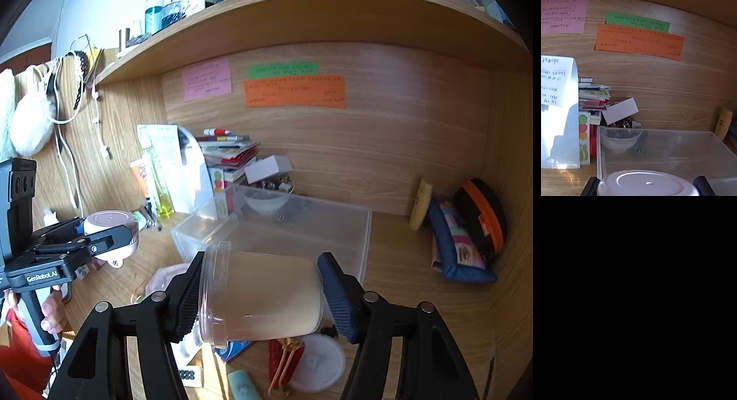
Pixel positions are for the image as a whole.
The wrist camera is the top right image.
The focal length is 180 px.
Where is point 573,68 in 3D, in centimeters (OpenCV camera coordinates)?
(-9.1, -4.5, 24.1)

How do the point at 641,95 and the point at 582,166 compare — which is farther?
the point at 641,95

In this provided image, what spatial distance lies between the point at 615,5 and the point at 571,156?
330 mm

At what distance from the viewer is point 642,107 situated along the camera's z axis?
1.520 feet

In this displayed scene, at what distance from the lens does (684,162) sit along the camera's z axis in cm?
38.2

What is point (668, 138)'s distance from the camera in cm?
37.2

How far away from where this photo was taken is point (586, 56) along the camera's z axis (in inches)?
15.33

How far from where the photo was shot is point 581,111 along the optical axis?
31.4 centimetres

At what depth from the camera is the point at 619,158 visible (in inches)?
14.38

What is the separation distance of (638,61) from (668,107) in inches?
5.94

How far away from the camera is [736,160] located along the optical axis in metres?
0.293

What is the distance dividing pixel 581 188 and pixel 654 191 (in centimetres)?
23.8

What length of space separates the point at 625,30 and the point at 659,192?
0.371 meters

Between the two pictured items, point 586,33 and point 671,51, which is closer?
point 586,33

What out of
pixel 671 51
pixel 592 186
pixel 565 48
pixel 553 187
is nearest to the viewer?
pixel 592 186

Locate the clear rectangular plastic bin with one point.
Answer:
[724, 158]

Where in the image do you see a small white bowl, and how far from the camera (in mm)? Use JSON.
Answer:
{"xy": [621, 140], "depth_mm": 353}

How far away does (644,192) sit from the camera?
0.084 metres

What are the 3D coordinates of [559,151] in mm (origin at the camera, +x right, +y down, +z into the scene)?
(-149, 93, 305)
